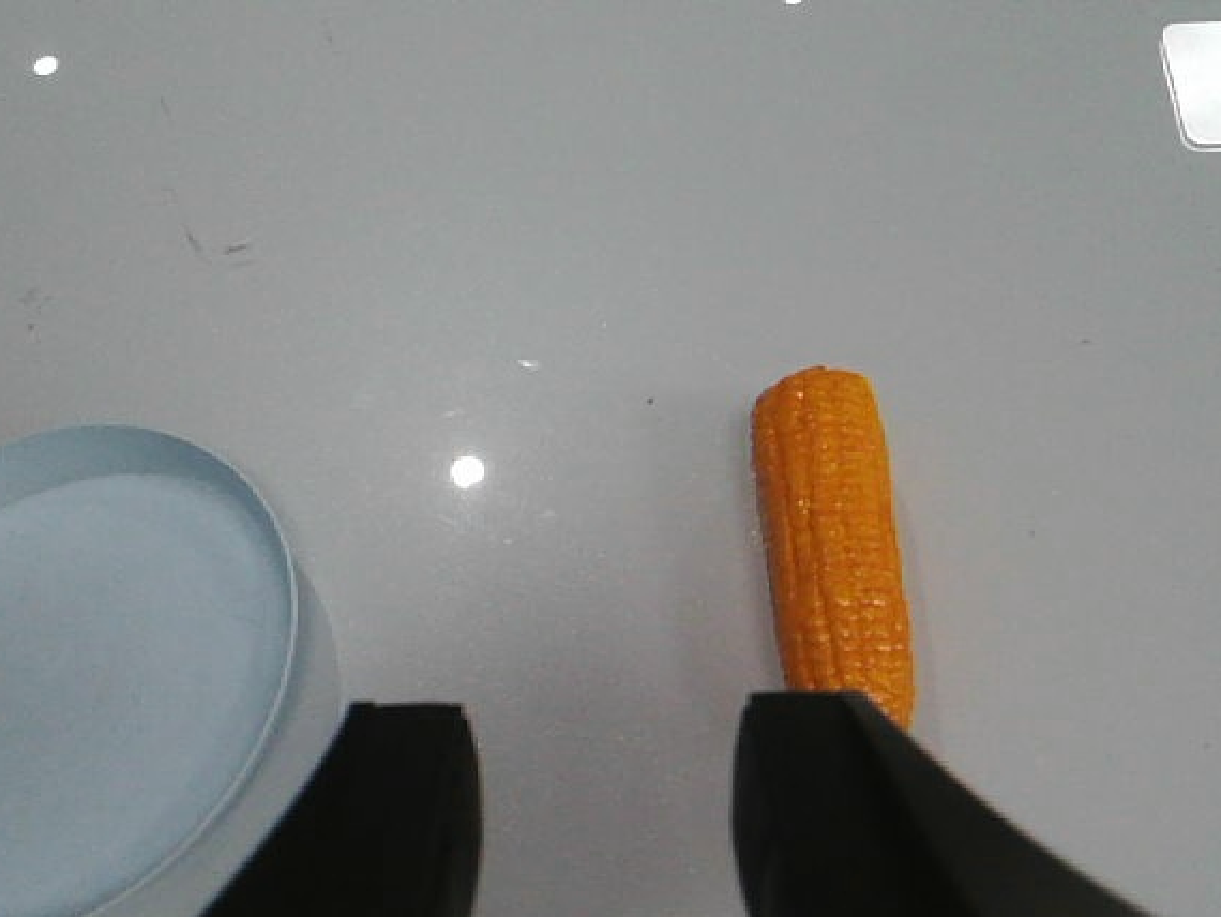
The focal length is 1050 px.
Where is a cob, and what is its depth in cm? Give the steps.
Pixel: (832, 549)
Edge pixels: (766, 559), (898, 542)
Apparent size = sqrt((898 - 766)**2 + (559 - 542)**2) = 133 px
Actual size ~ 4.0 cm
Distance from the camera = focal length * actual size / apparent size = 1050 * 4.0 / 133 = 31.6 cm
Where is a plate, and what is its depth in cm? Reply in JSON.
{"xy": [35, 663], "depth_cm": 37.9}
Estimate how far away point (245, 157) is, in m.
0.491
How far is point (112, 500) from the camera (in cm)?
40.9
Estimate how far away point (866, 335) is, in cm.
40.7
